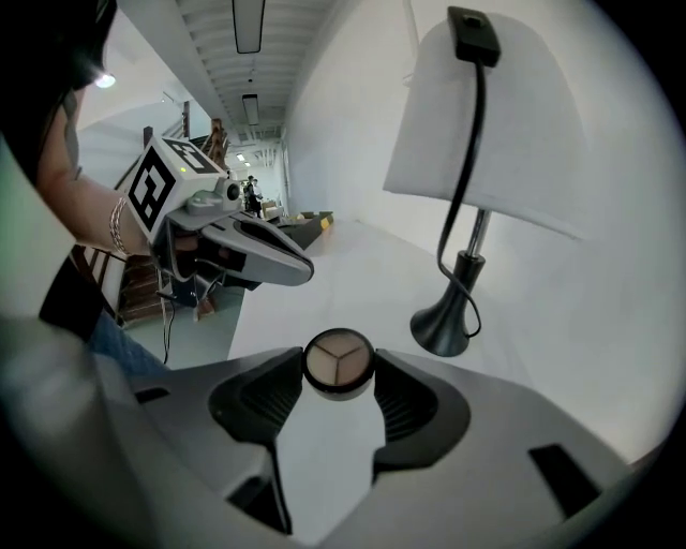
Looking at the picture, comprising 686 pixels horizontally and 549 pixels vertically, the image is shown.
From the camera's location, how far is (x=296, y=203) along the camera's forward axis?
2628mm

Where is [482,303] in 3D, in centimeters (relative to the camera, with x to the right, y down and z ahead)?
(30.7, 7.3, 27.8)

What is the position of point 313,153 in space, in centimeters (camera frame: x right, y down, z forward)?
(-25.5, -111.8, 134.8)

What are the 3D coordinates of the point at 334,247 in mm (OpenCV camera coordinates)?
(-18, -78, 541)

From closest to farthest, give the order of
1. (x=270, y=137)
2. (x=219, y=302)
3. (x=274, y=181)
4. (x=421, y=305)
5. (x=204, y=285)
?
(x=204, y=285) < (x=421, y=305) < (x=219, y=302) < (x=270, y=137) < (x=274, y=181)

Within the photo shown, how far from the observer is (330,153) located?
101.2 cm

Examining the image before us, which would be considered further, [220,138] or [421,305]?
[220,138]

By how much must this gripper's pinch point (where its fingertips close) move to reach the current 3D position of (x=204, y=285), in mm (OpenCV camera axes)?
(-145, -36, 43)

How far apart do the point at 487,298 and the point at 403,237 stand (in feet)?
1.208

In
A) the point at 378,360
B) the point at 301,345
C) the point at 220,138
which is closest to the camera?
the point at 378,360

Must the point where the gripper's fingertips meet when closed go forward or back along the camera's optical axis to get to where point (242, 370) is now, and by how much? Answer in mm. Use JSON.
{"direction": "back", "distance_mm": 48}

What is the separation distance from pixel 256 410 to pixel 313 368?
45mm

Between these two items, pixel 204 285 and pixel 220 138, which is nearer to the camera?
pixel 204 285

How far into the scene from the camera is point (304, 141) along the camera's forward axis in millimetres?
1521

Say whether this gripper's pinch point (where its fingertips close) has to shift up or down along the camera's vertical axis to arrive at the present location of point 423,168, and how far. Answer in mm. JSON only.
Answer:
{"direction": "up", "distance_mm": 119}

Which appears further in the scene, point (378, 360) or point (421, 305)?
point (421, 305)

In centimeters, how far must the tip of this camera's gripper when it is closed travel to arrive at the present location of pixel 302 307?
20.0

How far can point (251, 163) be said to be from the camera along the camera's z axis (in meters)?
3.695

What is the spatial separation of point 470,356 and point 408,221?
0.478m

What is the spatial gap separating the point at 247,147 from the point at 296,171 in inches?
112.80

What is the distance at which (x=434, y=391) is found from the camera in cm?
4.8

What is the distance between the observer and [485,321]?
236mm

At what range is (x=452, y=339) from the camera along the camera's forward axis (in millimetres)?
191

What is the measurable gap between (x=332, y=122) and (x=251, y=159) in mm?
4216

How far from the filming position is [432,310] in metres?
0.222

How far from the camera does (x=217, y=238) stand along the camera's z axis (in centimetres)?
12.7

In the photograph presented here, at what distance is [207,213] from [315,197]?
1584 mm
